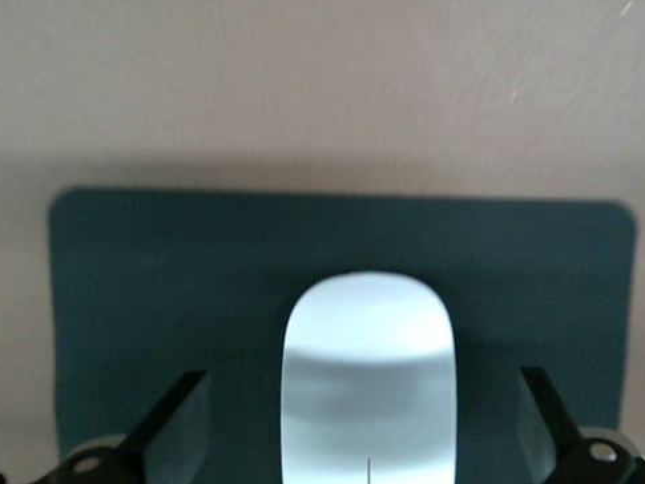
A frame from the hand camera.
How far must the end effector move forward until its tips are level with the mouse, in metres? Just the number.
0.009

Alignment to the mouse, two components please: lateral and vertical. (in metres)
left: 0.001 and down: 0.011

